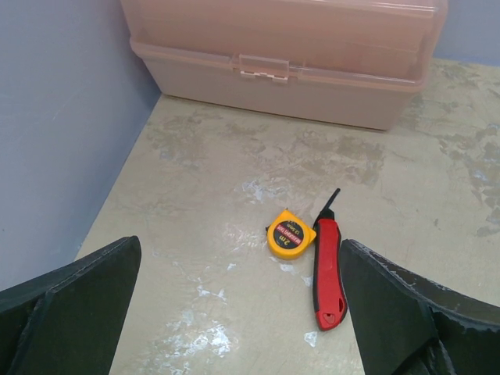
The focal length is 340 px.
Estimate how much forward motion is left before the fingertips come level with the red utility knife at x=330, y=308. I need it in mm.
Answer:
82
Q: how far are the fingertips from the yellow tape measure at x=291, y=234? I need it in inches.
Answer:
12.1
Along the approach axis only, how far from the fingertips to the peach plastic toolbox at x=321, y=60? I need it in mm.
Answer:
340
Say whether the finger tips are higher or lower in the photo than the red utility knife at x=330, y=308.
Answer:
higher
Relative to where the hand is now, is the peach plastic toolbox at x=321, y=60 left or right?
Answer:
right
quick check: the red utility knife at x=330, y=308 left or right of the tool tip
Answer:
right
